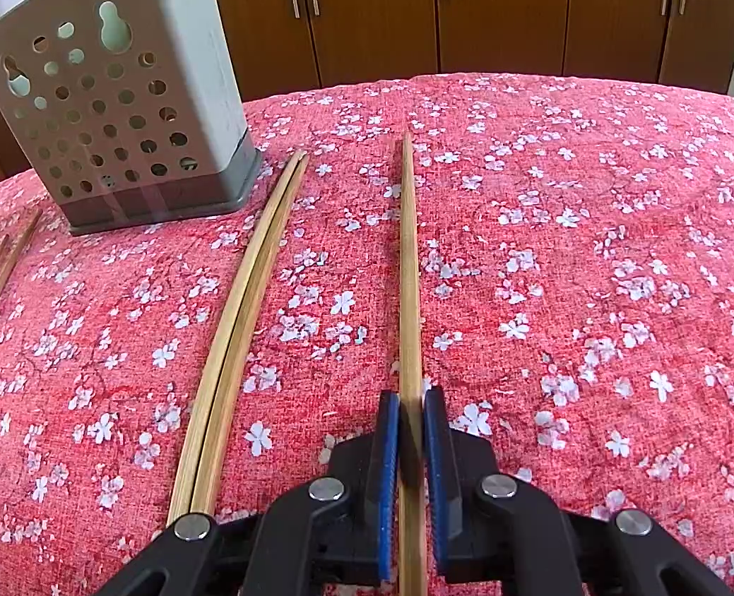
distance between the surface at 369,182 and the surface at 417,568: 17.3 cm.
the surface at 138,320 rearward offset from the surface at 234,586: 10.7 cm.
viewer distance to the surface at 369,182: 21.4 cm.
far object the surface at 490,437 vs the surface at 298,301: The surface at 298,301.
the surface at 278,235 or the surface at 417,568 nearer camera: The surface at 417,568.
distance between the surface at 490,437 and the surface at 298,301: 8.7 cm.
